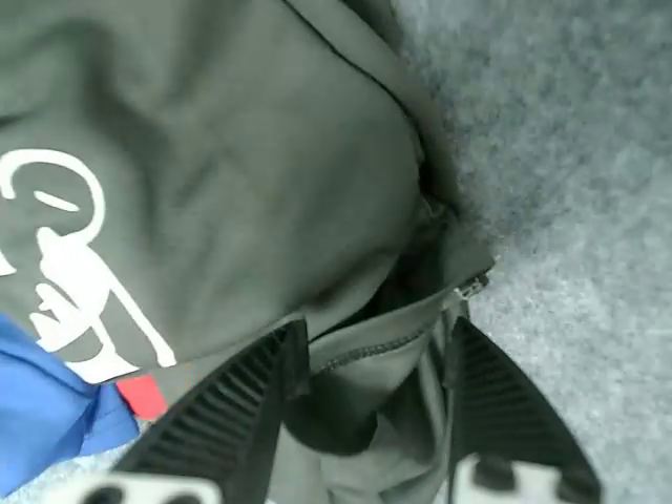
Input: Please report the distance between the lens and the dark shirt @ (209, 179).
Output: ~5.1 inches.
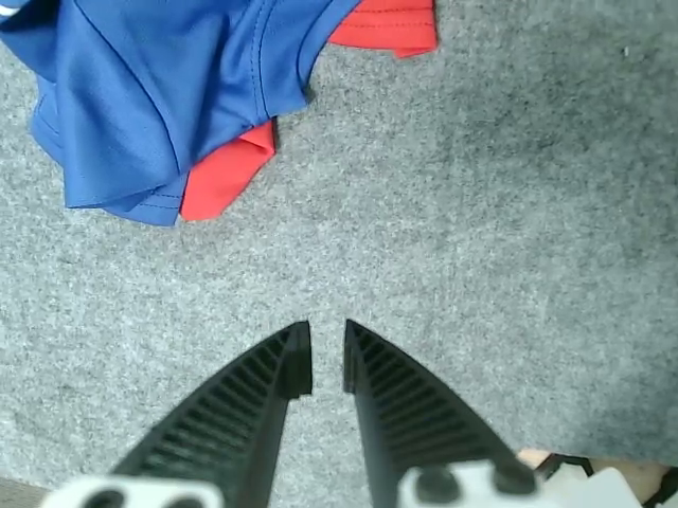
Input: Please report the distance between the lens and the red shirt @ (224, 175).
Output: ~9.5 inches.
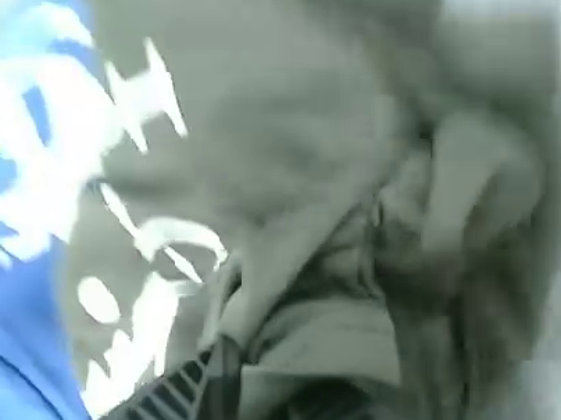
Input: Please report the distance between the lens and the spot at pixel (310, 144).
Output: ~6.0 inches.
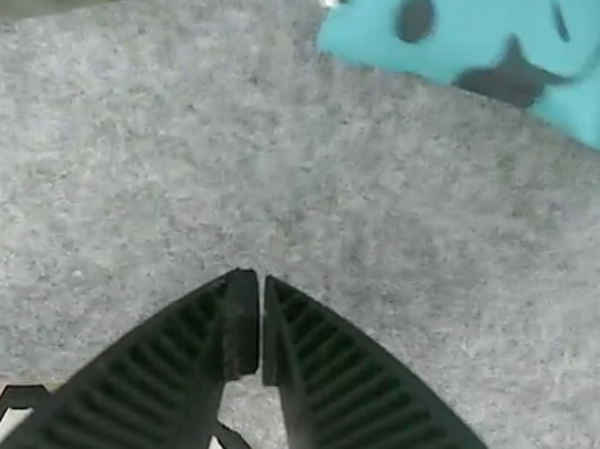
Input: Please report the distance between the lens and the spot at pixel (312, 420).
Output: ~3.9 inches.
